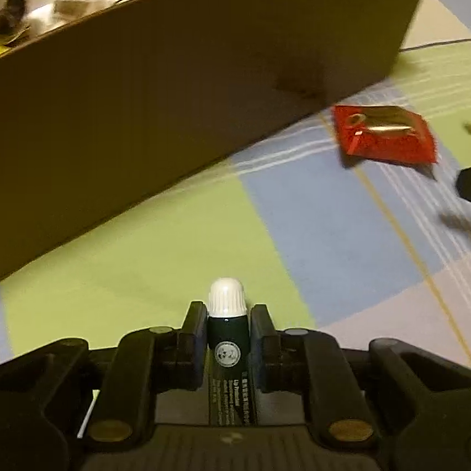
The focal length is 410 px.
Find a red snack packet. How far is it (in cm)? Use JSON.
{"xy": [393, 134], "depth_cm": 22.6}
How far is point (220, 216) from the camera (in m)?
0.221
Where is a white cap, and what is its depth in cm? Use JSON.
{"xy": [227, 294], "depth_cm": 14.8}
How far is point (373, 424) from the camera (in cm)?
6.0
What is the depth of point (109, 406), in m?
0.067
